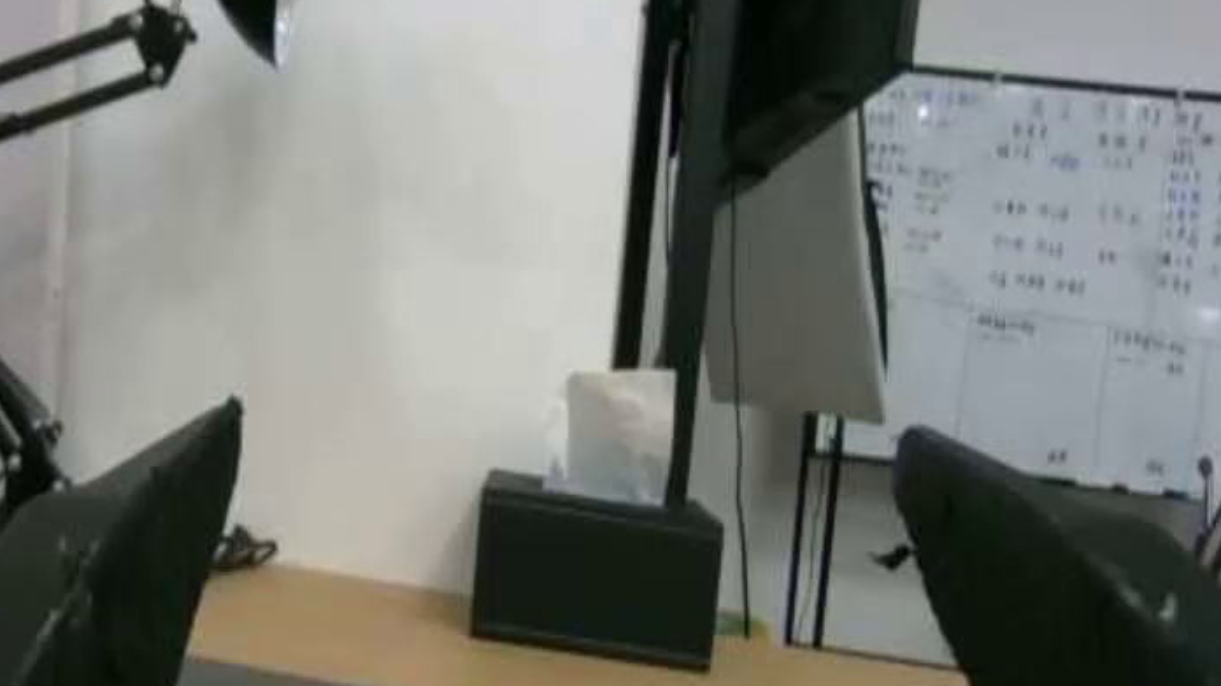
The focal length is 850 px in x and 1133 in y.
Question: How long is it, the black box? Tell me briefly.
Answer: 19.6 cm, roughly.

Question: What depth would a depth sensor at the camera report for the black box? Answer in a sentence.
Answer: It's 69.7 cm away.

